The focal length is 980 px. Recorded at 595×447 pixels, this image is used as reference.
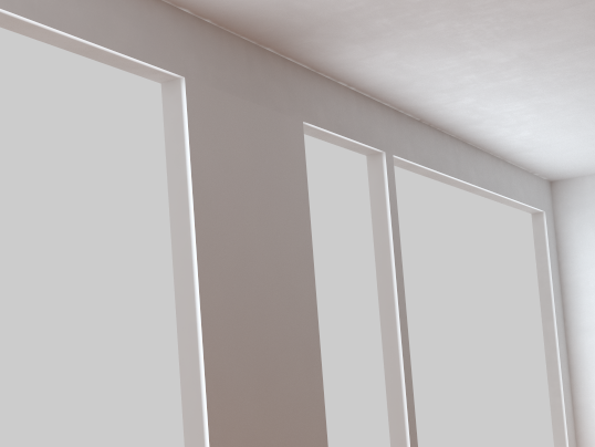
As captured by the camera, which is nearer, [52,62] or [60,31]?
[60,31]

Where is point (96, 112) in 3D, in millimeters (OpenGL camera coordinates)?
(-1651, 911, -8393)

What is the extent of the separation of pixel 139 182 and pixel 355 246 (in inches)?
77.7

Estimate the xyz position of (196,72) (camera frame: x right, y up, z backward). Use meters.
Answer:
(-0.36, 0.54, -3.62)

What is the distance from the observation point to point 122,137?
8478mm

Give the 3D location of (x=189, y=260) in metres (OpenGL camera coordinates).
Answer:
(-0.37, -0.13, -3.47)

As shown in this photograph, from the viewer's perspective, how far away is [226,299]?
3558 mm

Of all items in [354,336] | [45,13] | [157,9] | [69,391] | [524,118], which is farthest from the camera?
[354,336]

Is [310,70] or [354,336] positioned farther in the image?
[354,336]

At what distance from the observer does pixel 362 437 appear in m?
8.53

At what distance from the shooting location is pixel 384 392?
8641 millimetres

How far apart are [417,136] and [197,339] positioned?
2.25 metres

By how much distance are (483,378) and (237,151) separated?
5438 millimetres

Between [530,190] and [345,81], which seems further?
[530,190]

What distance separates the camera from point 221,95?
3.73m

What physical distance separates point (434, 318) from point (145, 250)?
2610mm

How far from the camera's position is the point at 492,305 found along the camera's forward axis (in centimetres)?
872

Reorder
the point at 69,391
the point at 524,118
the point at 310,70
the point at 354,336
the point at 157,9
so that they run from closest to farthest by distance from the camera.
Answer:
the point at 157,9
the point at 310,70
the point at 524,118
the point at 69,391
the point at 354,336

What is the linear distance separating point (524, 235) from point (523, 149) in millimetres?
2694

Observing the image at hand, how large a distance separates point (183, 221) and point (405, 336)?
166 cm

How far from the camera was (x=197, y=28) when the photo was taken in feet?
12.0

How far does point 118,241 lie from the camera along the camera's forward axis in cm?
848

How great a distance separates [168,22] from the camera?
11.6 ft
